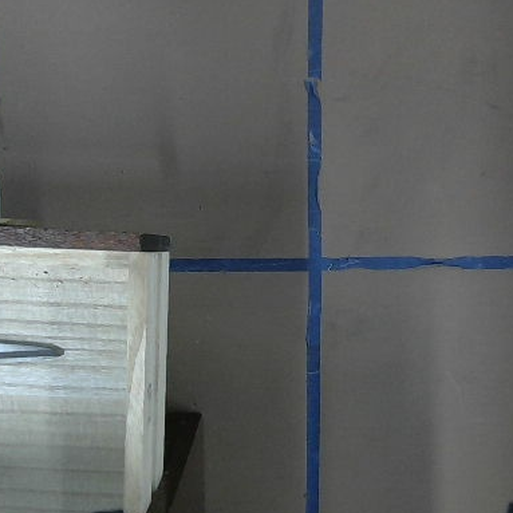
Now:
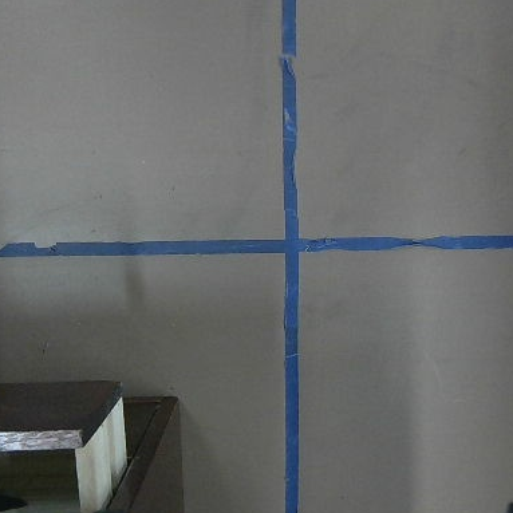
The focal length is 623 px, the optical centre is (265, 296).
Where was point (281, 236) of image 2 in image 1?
[305, 255]
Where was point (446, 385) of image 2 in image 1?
[467, 403]
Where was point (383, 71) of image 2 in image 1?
[407, 95]
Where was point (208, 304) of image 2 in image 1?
[232, 321]
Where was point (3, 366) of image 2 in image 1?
hidden
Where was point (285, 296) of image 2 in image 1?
[308, 314]
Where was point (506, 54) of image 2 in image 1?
out of view
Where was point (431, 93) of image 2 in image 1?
[454, 116]
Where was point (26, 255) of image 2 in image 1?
hidden
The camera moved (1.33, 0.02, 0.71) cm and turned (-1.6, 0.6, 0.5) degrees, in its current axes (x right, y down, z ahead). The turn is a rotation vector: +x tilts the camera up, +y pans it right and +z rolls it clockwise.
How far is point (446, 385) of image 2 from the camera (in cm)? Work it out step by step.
In image 1: (467, 403)
Lens distortion: small
With the camera's turn undone = (467, 403) rotated by (1.6, -0.6, -0.5) degrees = (460, 383)
Disparity in x = 460 - 446 = 14 px
Pixels from centre = 460 - 265 = 195 px
Depth = (focal length × move right - pixels from centre × move ahead) / disparity = (623 × 1.33 - 195 × 0.71) / 14 = (828.59 - 138.45) / 14 = 690.14 / 14 = 49.3 cm
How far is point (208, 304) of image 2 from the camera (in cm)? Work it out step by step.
In image 1: (232, 321)
Lens distortion: small
With the camera's turn undone = (232, 321) rotated by (1.6, -0.6, -0.5) degrees = (226, 304)
Disparity in x = 226 - 208 = 18 px
Pixels from centre = 226 - 265 = -39 px
Depth = (focal length × move right - pixels from centre × move ahead) / disparity = (623 × 1.33 - (-39) × 0.71) / 18 = (828.59 - (-27.69)) / 18 = 856.28 / 18 = 47.6 cm
